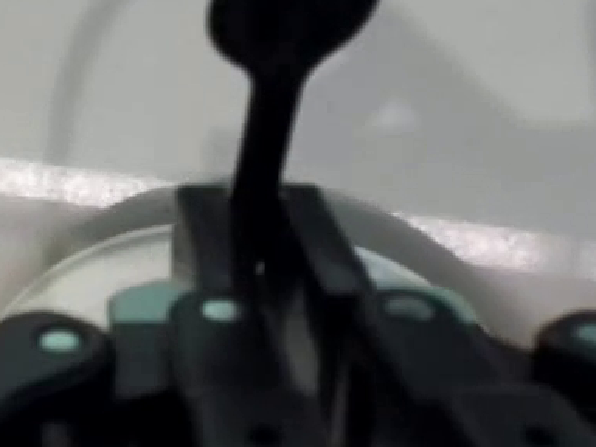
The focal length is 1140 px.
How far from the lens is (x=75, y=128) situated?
26.9cm

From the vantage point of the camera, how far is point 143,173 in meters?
0.27

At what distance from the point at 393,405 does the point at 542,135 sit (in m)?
0.15

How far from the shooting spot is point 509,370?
12.9 cm

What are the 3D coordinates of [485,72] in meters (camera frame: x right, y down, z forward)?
(0.039, -0.033, 0.258)

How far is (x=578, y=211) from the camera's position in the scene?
0.27m

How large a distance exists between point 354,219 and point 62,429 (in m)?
0.16

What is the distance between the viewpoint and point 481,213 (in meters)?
0.27

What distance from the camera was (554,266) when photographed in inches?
10.85

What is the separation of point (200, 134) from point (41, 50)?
0.04 meters

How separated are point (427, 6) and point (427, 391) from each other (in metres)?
0.15

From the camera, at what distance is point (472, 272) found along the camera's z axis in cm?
27.8

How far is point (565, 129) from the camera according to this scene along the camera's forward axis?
0.26 metres

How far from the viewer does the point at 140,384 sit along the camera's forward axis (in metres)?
0.12

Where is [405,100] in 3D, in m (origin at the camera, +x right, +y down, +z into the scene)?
(0.023, -0.027, 0.262)

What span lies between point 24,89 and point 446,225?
0.336 feet

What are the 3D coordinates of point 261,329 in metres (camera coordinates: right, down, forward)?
(-0.004, 0.012, 0.130)

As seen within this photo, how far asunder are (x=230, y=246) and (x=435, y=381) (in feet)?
0.13
